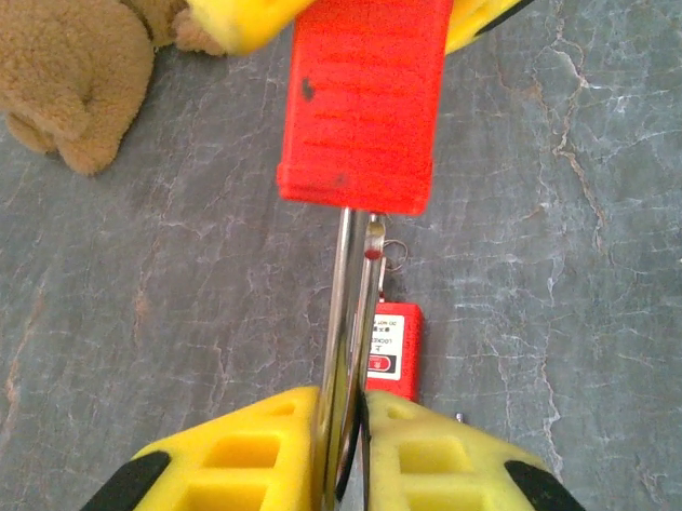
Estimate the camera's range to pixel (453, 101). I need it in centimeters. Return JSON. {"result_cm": 27.1}
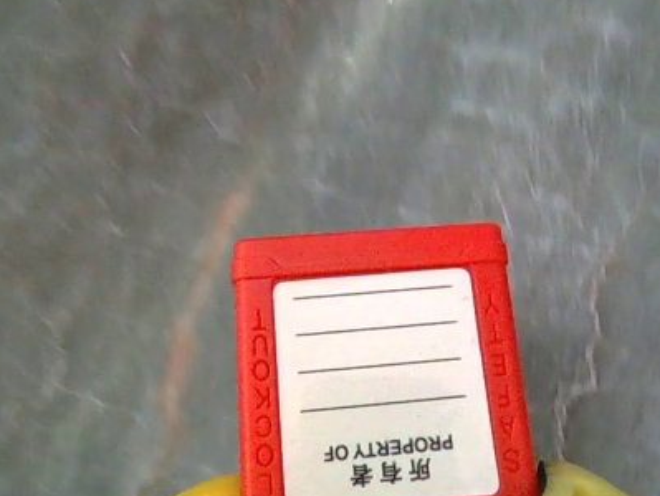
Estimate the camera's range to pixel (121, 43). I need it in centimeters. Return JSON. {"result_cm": 17.0}
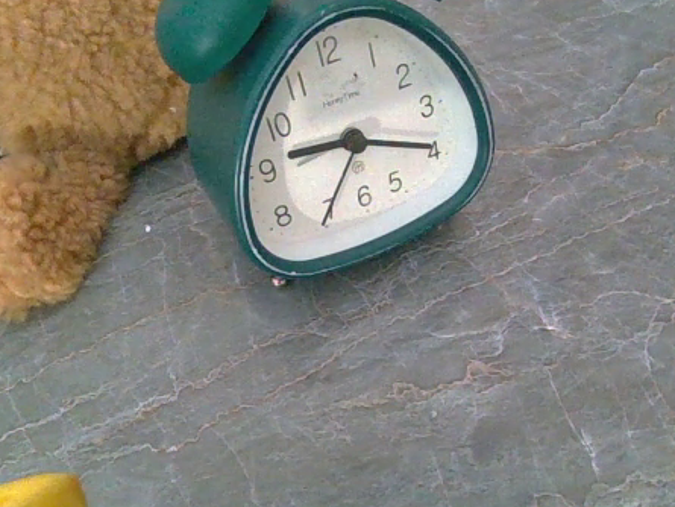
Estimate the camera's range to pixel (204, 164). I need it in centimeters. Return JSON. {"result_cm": 17.4}
